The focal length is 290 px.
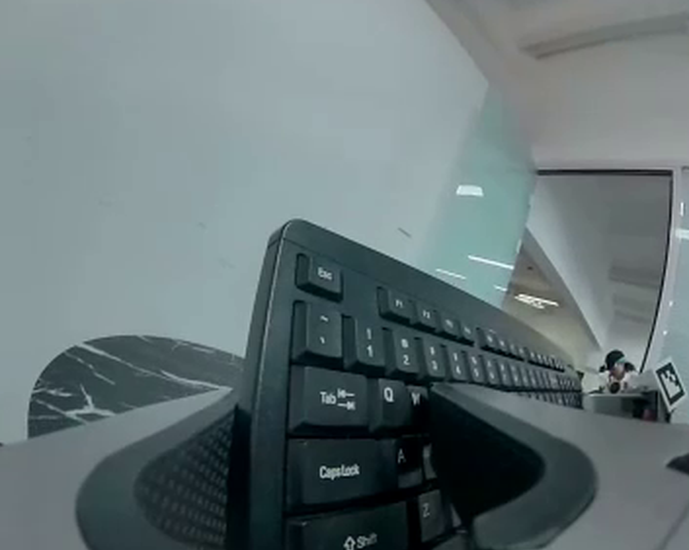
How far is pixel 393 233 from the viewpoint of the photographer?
1.252 meters

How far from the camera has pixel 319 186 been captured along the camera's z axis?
1021mm

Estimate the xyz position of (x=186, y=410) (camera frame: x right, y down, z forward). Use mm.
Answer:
(-47, 42, 80)

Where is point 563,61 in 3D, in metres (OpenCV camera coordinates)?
(1.874, -1.772, 1.785)

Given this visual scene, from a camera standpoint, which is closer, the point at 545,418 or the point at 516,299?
the point at 545,418

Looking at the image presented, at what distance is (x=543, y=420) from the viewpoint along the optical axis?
0.069 m

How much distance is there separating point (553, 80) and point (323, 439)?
294.9 cm

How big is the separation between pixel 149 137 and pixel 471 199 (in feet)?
4.871

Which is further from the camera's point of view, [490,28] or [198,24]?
[490,28]

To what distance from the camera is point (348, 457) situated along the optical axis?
93 millimetres

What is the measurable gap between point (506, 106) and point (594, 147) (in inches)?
26.41

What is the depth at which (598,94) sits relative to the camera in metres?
1.537

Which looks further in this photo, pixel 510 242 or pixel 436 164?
pixel 510 242

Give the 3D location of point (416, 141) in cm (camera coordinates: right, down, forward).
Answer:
(32.8, -60.0, 122.8)

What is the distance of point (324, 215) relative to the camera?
3.474 feet

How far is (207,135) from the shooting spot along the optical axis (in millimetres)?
783

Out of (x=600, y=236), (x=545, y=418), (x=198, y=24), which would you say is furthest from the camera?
(x=600, y=236)

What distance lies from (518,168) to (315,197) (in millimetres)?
1492

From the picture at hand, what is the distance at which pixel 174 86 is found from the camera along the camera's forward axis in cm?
69.3

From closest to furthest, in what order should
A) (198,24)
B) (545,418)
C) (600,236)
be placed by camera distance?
(545,418) → (198,24) → (600,236)

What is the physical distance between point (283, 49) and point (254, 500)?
3.755ft

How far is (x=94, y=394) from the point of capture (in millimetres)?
423

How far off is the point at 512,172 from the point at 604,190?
1.324m
